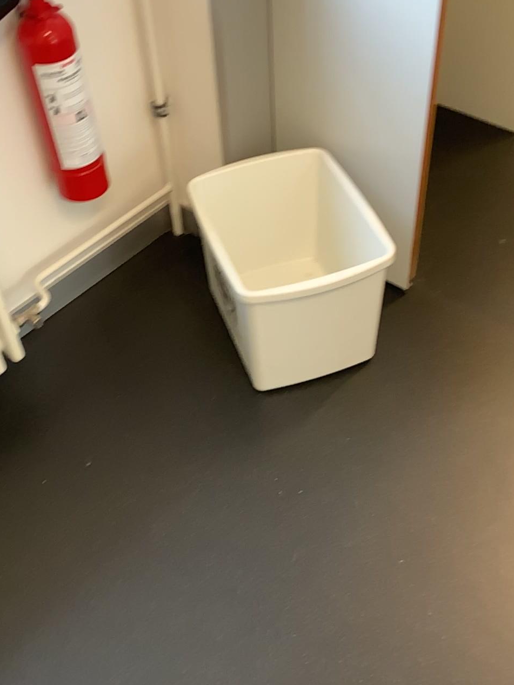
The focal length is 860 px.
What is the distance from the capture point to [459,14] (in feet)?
7.33

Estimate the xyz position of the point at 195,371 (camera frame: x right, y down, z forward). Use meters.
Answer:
(-0.13, 0.06, 1.87)

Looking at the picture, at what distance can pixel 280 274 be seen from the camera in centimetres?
195

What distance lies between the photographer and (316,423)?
1.77 metres

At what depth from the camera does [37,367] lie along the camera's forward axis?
1897 mm

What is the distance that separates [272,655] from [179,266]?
999 millimetres

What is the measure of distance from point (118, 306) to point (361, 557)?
832 mm

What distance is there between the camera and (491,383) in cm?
181

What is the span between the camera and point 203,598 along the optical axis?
4.99 feet

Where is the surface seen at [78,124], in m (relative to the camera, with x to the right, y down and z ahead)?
(-0.35, -0.43, 1.67)

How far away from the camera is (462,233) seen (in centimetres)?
214

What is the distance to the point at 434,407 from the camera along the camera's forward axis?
1.78 meters

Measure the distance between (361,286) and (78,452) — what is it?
659 millimetres

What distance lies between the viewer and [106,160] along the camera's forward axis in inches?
76.7

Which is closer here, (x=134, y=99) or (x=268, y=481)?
(x=268, y=481)

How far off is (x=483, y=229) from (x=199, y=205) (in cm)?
75

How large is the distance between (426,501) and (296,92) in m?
0.89

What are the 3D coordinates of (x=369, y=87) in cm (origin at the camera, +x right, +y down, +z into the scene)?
(23, -51, 169)

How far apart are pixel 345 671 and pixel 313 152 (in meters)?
1.06
